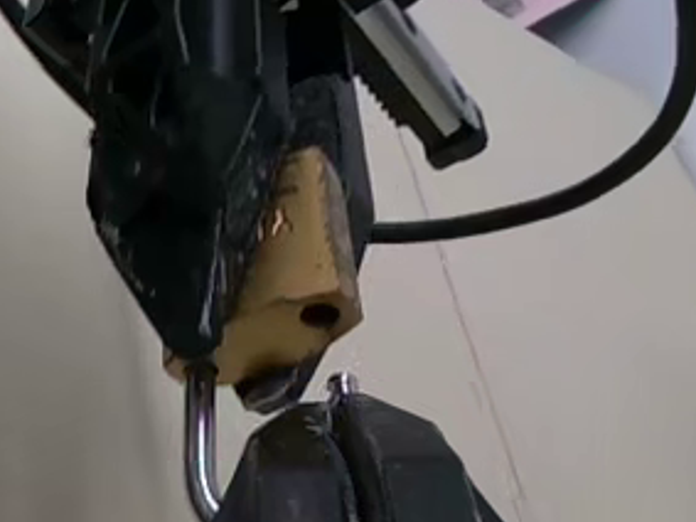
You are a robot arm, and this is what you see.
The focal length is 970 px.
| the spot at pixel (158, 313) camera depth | 0.105 metres |
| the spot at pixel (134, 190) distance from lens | 0.111 metres |
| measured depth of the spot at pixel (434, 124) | 0.178 metres |
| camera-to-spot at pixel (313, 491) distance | 0.075 metres |
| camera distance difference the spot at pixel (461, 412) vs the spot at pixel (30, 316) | 0.126 metres |
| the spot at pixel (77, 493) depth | 0.256 metres |
